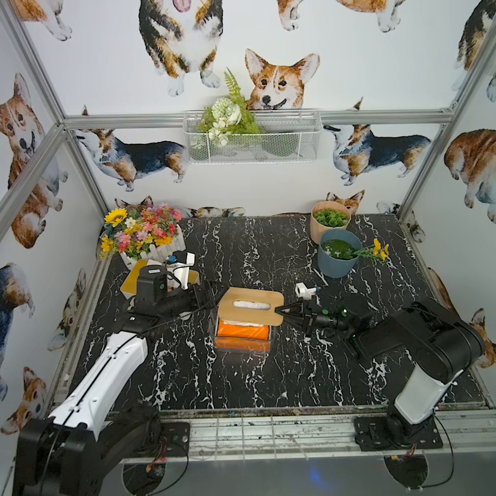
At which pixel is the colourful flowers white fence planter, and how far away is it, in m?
(144, 230), 0.963 m
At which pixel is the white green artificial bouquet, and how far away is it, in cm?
(226, 116), 80.1 cm
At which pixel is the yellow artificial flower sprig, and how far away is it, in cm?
(374, 251), 93.3 cm
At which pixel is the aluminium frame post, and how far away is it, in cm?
(452, 116), 93.5 cm
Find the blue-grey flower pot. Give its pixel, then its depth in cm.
(336, 256), 103.1 cm
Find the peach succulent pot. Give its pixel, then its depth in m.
(324, 215), 1.069 m
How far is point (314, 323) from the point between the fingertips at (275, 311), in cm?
10.3
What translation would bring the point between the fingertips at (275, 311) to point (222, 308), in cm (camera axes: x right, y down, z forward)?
-14.0, -0.5, 0.0
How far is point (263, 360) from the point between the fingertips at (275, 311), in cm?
17.2
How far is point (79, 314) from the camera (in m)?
1.026
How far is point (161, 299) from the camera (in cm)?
65.1
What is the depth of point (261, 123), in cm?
93.2
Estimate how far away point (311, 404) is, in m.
0.808
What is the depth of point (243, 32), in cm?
79.4
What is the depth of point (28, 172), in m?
0.773
